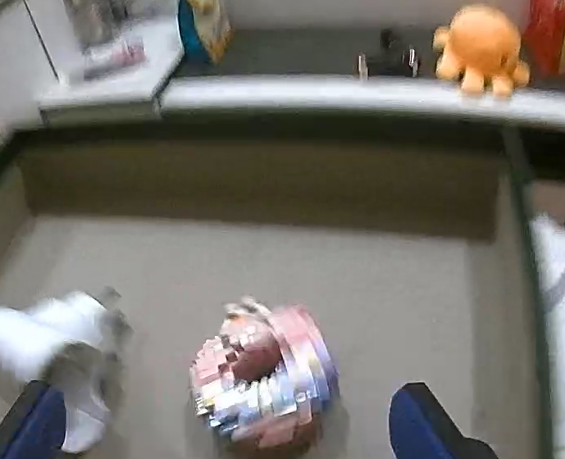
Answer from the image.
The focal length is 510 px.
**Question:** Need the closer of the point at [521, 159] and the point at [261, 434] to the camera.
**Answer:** the point at [261, 434]

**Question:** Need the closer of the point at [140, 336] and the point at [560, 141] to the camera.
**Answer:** the point at [140, 336]

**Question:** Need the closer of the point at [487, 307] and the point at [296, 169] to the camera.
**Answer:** the point at [487, 307]

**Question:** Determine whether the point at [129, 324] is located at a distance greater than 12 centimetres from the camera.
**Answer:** yes

